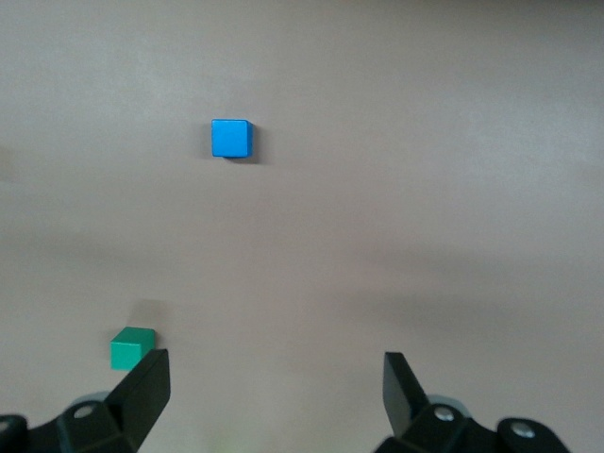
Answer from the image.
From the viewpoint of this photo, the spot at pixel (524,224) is 56.2 centimeters away.
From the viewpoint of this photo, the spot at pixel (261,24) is 50.8 centimeters away.
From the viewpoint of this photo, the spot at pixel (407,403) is 11.5 centimeters away.
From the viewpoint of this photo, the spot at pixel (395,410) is 13.1 centimeters away.
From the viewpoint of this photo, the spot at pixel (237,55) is 51.7 centimeters away.
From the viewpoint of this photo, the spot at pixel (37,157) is 54.7 centimeters away.
